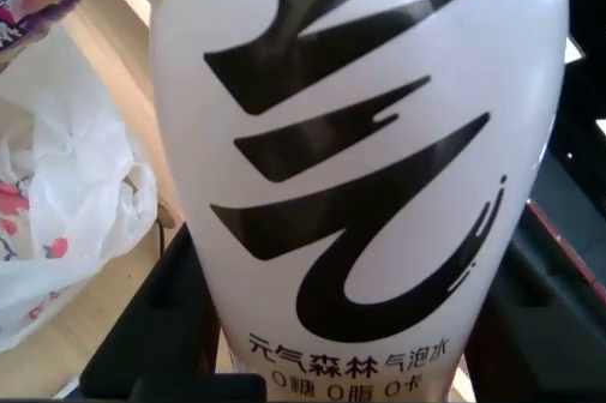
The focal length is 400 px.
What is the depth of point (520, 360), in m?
0.07
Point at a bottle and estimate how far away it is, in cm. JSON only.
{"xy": [357, 102], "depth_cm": 5.1}
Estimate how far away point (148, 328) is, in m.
0.07
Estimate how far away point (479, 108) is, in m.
0.05
